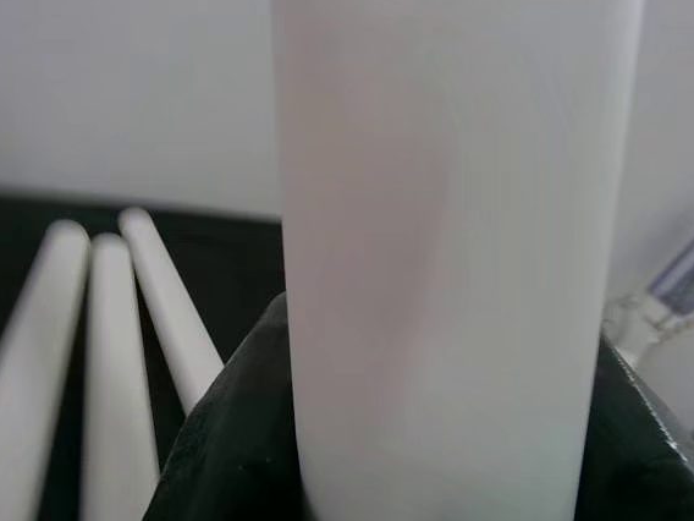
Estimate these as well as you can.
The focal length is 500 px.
Estimate the distance between the camera and the surface at (284,472). (in centimetres) A rough figure will do. Answer: 6
Estimate the distance between the camera and the surface at (183,453). (in centimetres) A rough figure will do. Answer: 6
Estimate the distance between the camera and the surface at (620,412). (in centimetres) A rough figure will do. Answer: 6
Estimate the distance between the camera and the surface at (259,363). (in centimetres) A rough figure will do. Answer: 7
